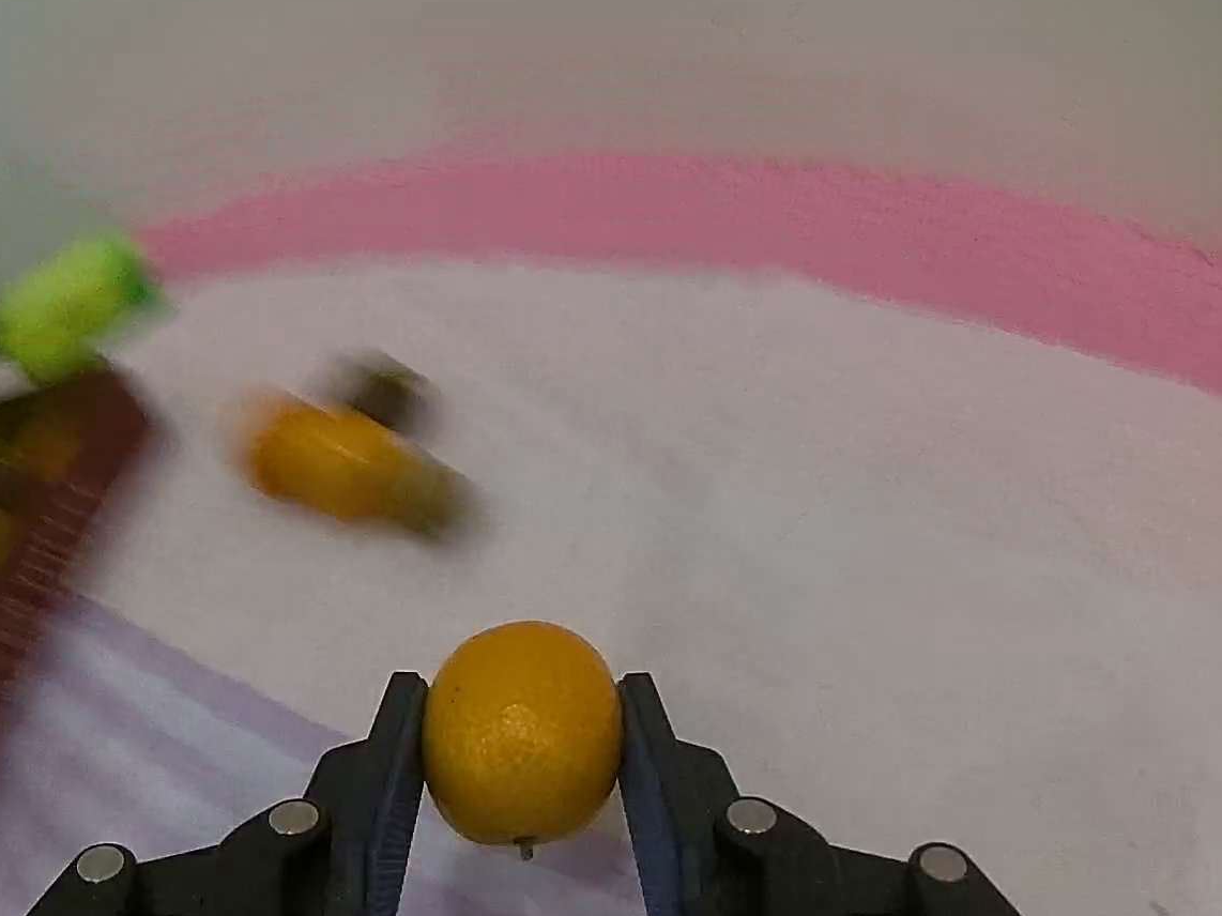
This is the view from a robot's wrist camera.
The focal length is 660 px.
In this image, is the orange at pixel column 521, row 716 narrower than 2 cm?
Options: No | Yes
No
